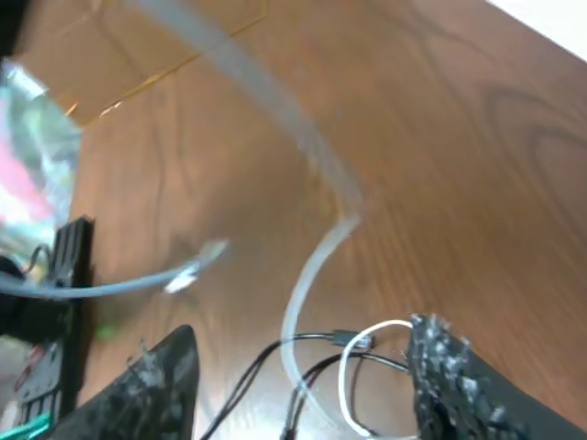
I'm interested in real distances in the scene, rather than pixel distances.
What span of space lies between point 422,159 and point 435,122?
60mm

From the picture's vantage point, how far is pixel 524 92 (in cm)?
47.5

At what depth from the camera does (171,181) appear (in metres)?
0.67

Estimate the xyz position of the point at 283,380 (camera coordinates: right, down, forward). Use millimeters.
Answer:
(-10, 163, 403)

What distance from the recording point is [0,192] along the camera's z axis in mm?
1043

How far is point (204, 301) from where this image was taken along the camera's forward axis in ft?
1.64

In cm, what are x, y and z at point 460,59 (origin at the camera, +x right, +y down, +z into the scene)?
(23.2, -22.4, 54.8)

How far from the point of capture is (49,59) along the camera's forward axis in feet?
2.72

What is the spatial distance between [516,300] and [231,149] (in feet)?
1.51

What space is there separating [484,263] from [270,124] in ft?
1.29

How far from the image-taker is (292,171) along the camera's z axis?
0.56 metres

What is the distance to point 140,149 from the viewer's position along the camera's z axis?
2.528 feet

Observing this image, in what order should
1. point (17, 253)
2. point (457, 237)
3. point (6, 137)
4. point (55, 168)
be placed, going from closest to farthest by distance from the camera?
point (457, 237) < point (6, 137) < point (55, 168) < point (17, 253)

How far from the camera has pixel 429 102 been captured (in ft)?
1.73

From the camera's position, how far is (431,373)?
8.1 cm

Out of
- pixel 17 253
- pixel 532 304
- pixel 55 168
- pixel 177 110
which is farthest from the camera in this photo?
pixel 17 253

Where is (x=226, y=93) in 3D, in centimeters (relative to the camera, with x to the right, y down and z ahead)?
(-12.6, -23.9, 74.9)

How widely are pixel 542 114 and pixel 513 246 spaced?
175mm

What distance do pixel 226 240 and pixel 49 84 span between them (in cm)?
64.3

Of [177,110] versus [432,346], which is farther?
[177,110]

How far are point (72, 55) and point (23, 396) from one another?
2.214ft

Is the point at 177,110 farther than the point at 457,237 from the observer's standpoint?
Yes

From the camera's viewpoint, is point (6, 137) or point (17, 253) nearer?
point (6, 137)
